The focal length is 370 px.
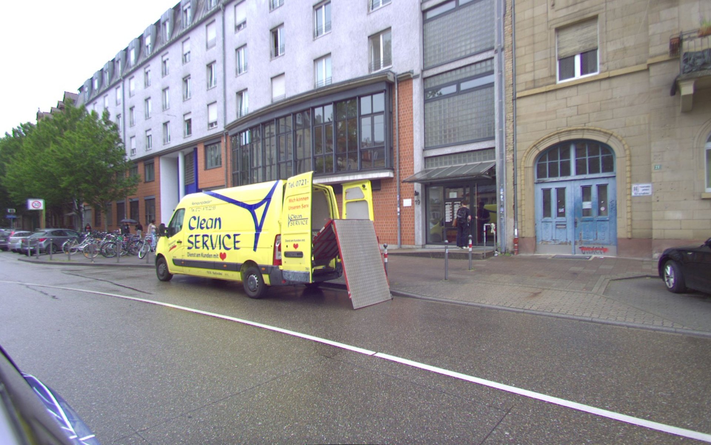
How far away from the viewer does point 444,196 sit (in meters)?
16.8

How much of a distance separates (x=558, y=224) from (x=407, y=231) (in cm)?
565

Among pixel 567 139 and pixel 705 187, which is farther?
pixel 567 139

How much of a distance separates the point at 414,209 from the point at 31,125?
5250 centimetres

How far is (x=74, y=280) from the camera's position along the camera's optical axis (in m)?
11.1

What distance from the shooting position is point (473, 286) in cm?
825

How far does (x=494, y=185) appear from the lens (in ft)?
53.3

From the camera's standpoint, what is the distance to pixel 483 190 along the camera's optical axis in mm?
15643

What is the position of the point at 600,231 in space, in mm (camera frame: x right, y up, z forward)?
(7854, -327, 11598)

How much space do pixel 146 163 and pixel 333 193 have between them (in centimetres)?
3075

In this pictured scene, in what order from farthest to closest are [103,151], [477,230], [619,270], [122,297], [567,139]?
[103,151] → [477,230] → [567,139] → [619,270] → [122,297]

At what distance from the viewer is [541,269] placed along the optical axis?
9.81 meters

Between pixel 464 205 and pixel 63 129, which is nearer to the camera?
pixel 464 205

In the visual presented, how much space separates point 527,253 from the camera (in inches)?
498

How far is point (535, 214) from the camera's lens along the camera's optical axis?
41.7 ft

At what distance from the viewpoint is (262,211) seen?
7.69 metres

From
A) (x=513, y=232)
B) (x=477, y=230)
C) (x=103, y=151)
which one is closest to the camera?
(x=513, y=232)

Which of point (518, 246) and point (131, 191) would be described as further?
point (131, 191)

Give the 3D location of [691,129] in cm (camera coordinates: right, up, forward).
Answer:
(896, 233, 969)

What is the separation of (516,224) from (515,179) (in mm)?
1548

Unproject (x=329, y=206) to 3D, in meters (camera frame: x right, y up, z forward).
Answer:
(-0.48, 0.33, 8.80)

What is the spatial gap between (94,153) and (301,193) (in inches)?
1107

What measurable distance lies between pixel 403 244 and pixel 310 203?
31.8 ft
